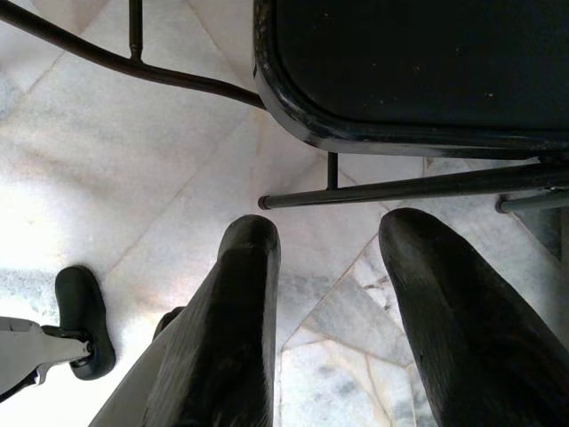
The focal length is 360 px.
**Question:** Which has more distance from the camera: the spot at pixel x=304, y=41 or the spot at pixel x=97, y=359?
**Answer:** The spot at pixel x=97, y=359

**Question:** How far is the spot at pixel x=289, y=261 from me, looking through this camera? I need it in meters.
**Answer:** 0.661 metres

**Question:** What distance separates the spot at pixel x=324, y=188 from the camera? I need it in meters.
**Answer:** 0.660 metres

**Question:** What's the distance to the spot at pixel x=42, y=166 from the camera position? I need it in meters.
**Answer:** 0.617 metres

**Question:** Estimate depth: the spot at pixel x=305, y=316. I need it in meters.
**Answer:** 0.660 metres

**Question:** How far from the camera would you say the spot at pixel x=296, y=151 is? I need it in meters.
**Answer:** 0.647 metres

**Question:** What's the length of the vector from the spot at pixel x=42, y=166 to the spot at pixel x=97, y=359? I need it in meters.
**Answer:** 0.345 metres

